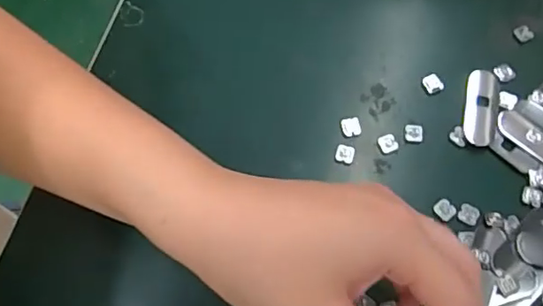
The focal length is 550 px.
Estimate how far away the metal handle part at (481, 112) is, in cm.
32.8
